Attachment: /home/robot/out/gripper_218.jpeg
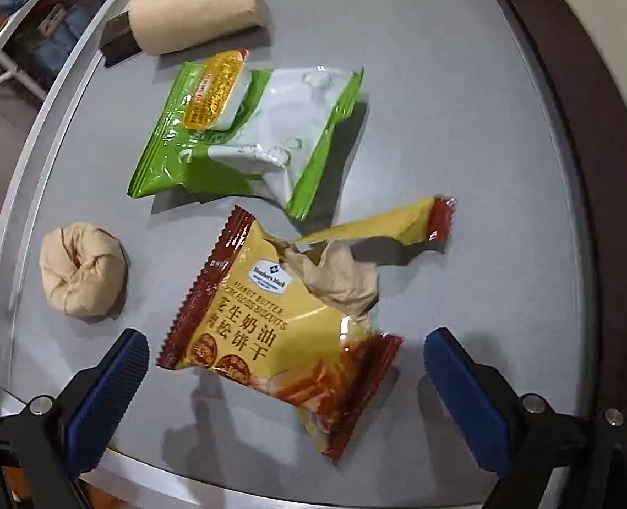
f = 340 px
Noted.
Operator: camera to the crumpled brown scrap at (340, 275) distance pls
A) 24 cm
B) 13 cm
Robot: B
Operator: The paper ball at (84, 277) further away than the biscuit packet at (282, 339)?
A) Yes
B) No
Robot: A
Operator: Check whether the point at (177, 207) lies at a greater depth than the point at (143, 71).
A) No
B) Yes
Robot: A
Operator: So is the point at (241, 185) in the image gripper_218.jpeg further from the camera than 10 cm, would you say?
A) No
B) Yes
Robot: B
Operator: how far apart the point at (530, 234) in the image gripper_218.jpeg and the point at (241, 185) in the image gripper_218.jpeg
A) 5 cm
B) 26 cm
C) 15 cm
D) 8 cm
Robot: C
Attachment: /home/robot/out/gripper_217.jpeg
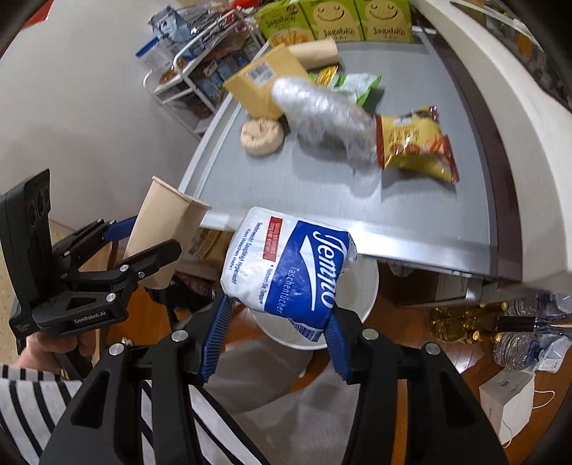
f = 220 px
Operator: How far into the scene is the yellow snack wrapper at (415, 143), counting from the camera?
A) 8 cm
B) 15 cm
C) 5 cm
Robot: B
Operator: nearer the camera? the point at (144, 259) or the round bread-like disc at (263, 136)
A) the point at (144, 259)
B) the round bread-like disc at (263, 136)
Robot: A
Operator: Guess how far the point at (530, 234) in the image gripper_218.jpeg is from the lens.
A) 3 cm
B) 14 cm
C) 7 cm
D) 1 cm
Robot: B
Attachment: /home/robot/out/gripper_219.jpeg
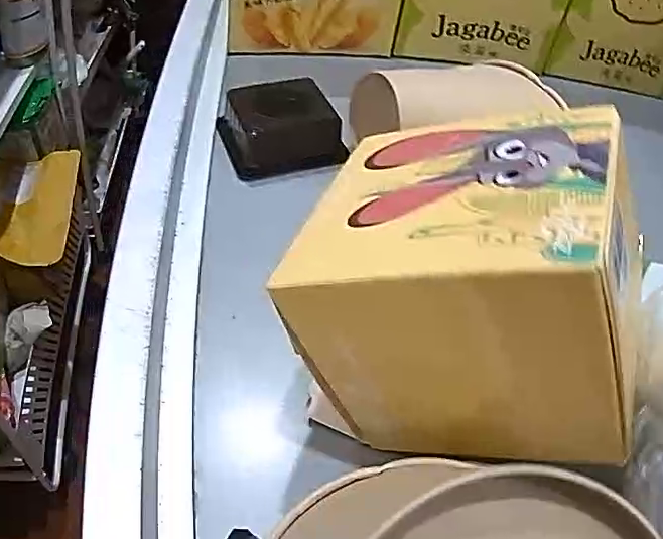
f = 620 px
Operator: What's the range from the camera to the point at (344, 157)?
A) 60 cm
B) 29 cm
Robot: B
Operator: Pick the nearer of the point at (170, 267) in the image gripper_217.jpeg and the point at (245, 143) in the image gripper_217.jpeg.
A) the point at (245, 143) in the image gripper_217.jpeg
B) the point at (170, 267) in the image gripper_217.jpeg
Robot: B
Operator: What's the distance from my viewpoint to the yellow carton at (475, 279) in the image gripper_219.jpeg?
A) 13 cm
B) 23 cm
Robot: A
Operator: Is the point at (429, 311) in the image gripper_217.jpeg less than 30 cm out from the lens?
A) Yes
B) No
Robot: B
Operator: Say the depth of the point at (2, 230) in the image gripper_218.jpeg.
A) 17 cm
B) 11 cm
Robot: A
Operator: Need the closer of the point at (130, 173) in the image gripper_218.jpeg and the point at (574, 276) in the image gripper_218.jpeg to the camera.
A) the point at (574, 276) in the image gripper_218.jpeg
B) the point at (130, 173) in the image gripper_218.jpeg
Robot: A
